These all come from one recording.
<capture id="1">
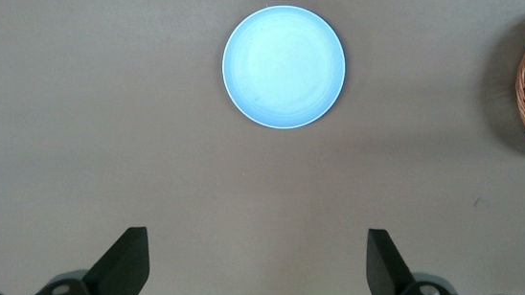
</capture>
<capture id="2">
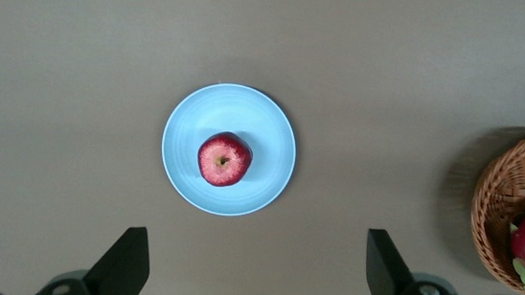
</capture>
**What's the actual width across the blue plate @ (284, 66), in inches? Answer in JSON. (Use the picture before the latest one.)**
{"value_in": 7.8}

